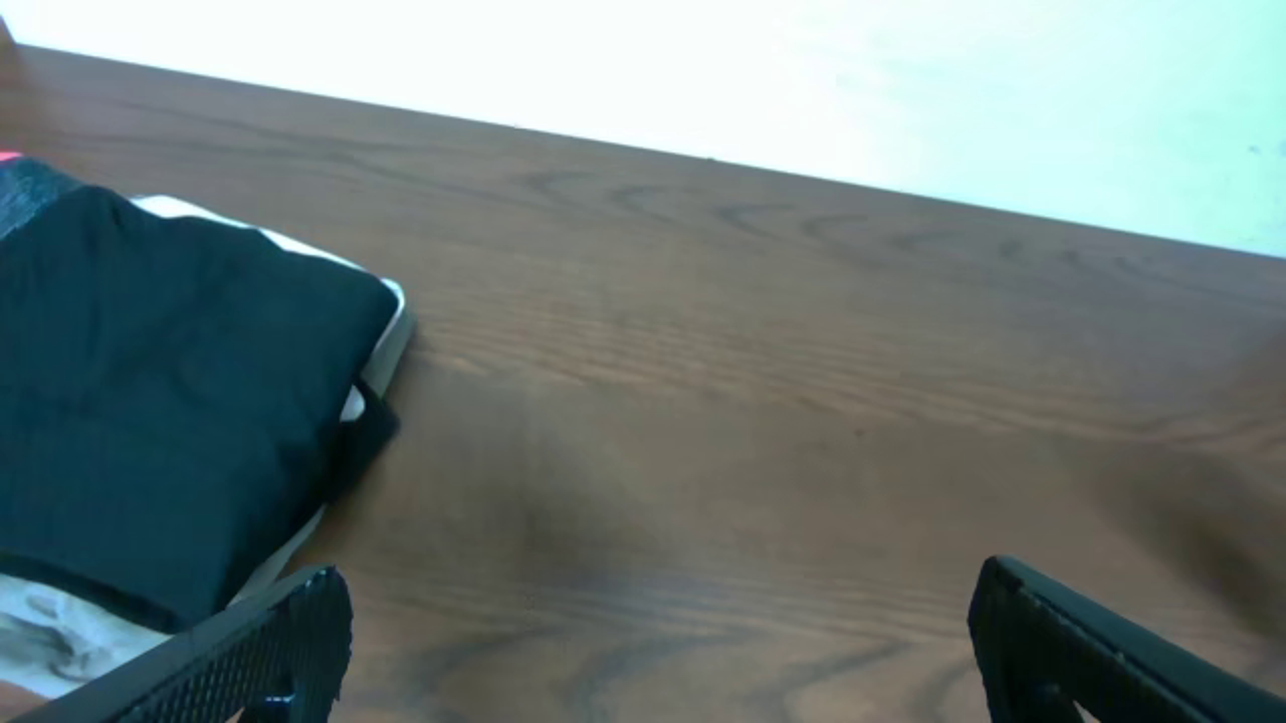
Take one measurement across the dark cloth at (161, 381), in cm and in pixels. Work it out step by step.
Real span ≈ 18.9 cm
Endpoints: (87, 597), (216, 223)
Apparent span = √((216 - 87)² + (597 - 223)²) = 396 px
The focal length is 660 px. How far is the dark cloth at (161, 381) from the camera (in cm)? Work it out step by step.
Depth = focal length × real span / apparent span = 660 × 18.9 / 396 = 31.5 cm
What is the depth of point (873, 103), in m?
0.692
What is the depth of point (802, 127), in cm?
71.0
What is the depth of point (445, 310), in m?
0.516
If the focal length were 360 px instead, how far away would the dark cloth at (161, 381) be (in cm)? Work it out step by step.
Depth = focal length × real span / apparent span = 360 × 18.9 / 396 = 17.2 cm
